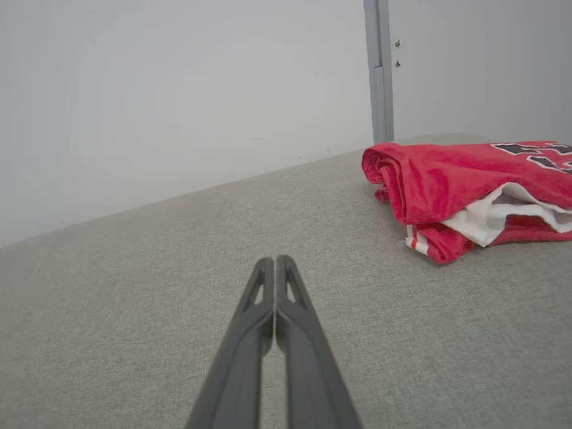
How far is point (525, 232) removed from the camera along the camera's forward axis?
237mm

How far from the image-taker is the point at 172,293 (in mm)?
267

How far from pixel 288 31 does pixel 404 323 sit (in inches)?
21.56

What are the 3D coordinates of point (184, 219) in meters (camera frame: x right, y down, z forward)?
(-0.133, 0.007, 0.380)

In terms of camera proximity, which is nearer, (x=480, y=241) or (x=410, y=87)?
(x=480, y=241)

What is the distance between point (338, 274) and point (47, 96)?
2.102 feet

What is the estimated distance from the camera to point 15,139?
0.559 metres

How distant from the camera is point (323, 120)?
64.4cm

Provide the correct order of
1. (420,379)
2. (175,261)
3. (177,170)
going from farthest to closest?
1. (177,170)
2. (175,261)
3. (420,379)

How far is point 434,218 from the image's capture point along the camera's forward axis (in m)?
0.245

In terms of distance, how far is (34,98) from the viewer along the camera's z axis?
52.6 cm

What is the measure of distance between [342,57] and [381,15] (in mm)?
126

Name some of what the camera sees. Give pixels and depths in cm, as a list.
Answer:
- garment [490, 178]: 24.2 cm

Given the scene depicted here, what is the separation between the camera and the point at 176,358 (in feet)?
0.704

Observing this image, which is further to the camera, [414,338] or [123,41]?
[123,41]

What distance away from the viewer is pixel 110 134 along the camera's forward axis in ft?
1.928

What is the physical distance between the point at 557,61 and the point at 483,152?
0.705m

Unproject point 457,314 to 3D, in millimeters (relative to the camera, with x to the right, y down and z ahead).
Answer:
(116, 68, 204)
